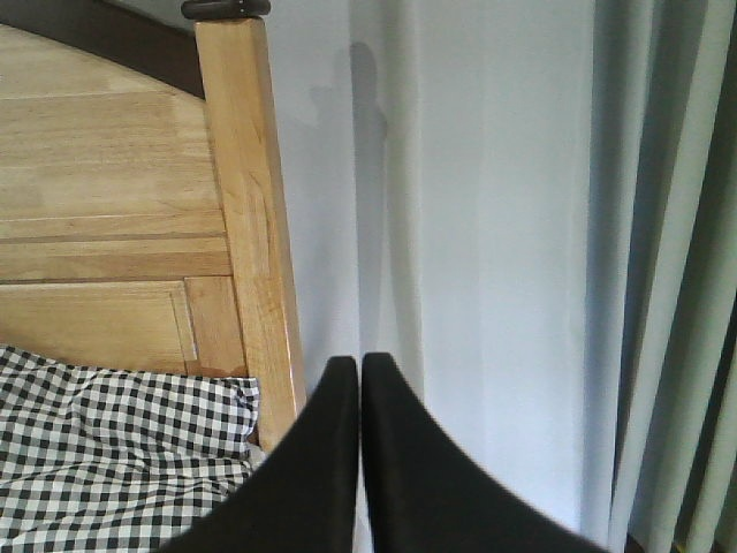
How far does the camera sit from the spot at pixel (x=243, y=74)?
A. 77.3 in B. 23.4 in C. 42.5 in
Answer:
B
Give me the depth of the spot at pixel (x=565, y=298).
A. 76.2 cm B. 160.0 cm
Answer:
A
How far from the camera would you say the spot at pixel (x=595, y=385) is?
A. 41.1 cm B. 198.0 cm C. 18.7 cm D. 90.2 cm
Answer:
D
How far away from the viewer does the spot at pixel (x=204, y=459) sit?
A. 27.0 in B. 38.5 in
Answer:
A
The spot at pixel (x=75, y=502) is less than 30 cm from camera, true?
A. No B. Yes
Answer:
A
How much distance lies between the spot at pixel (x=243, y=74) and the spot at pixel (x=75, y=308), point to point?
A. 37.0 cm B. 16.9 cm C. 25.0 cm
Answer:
A
